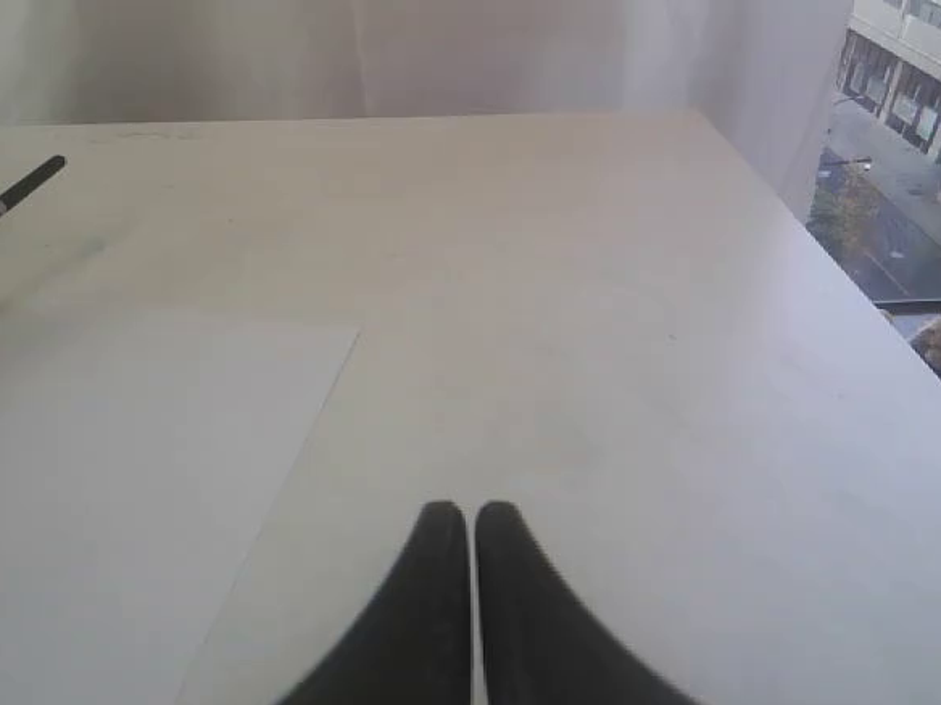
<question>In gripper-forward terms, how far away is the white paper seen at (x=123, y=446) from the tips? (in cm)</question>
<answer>22.2 cm</answer>
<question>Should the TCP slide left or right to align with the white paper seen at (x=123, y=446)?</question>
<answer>left</answer>
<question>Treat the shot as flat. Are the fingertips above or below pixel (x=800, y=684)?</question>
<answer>above</answer>
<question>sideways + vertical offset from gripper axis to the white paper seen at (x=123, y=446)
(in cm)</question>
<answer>left 14.8 cm, down 9.1 cm</answer>
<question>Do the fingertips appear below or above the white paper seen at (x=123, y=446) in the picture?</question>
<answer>below</answer>
